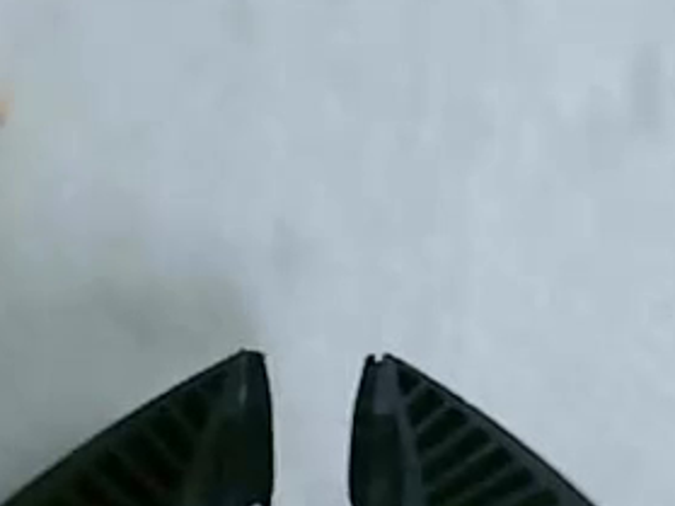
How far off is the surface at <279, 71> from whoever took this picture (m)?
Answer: 0.165 m
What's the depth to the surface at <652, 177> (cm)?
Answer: 18.9 cm
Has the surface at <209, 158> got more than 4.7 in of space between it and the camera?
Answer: Yes
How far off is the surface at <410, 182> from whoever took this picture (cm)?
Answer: 17.3 cm
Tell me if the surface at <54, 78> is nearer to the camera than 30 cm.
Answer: Yes
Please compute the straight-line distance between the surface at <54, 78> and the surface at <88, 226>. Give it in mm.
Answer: 21 mm
